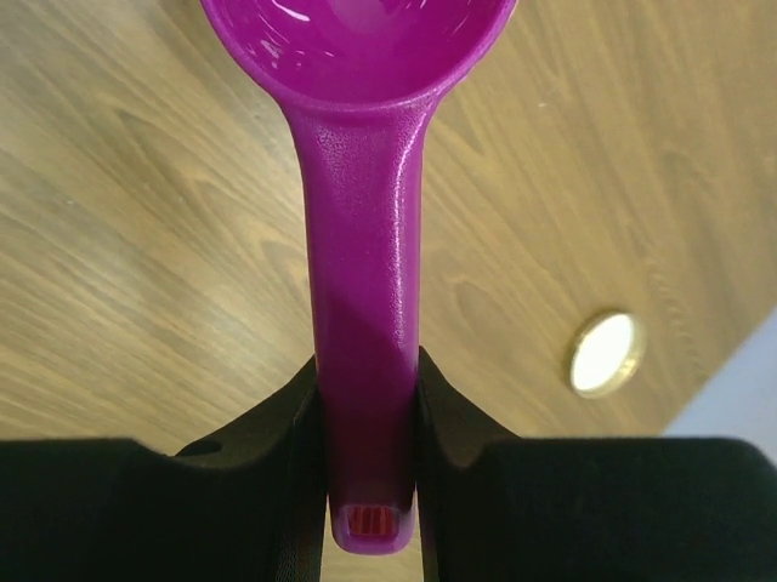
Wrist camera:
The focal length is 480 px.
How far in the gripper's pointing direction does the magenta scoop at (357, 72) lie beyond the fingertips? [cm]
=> 0.7 centimeters
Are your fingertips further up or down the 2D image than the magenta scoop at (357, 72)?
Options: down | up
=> down
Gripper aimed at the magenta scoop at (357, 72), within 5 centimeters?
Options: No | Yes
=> No
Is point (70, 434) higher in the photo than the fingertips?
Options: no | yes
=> no
